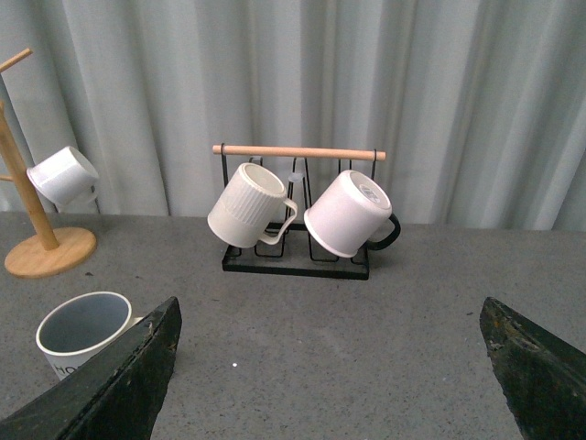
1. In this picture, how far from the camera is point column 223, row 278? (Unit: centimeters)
I'd say 55.6 centimeters.
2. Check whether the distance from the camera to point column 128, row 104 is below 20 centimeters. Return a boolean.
False
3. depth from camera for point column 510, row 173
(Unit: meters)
I'd say 0.640 meters.
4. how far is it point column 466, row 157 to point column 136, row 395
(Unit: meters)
0.708 meters
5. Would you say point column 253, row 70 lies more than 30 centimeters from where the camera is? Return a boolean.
True
